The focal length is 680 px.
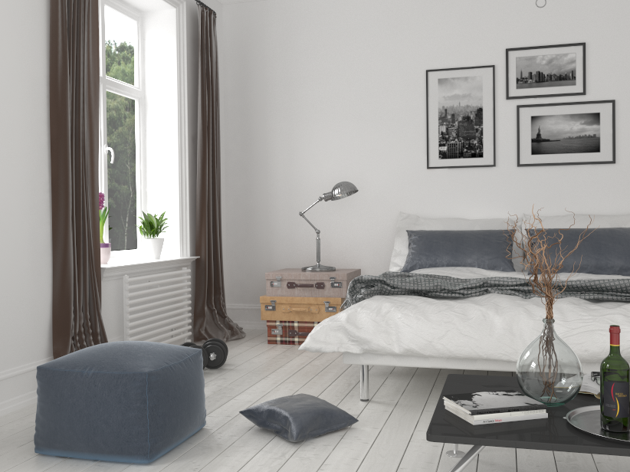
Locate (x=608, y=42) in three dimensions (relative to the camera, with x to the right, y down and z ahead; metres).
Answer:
(2.25, -1.48, 5.21)

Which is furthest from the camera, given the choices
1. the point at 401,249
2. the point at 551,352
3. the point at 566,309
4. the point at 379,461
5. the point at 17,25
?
the point at 401,249

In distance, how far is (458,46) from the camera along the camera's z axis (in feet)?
18.1

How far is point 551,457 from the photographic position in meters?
2.67

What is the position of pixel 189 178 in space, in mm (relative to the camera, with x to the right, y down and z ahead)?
(-997, -460, 5402)

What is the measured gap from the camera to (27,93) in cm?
357

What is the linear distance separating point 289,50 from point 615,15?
2.62m

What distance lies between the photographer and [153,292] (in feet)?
15.2

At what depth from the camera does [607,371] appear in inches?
77.4

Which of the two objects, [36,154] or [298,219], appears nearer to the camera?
[36,154]

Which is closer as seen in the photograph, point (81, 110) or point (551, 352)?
point (551, 352)

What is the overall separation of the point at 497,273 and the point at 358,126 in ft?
6.01

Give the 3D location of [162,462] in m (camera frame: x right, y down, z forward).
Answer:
(-0.60, 0.89, 2.66)

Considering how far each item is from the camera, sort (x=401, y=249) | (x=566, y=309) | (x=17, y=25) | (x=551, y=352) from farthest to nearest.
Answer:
(x=401, y=249), (x=17, y=25), (x=566, y=309), (x=551, y=352)

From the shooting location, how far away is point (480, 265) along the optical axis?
15.8 ft

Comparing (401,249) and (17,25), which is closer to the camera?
(17,25)

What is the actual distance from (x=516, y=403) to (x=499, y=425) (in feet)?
0.43

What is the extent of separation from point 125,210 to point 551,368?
3746mm

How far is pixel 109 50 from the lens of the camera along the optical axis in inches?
195

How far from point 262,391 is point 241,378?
0.34 metres

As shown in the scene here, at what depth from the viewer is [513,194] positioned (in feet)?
17.8

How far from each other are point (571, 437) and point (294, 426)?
4.13 ft

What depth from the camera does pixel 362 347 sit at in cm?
339
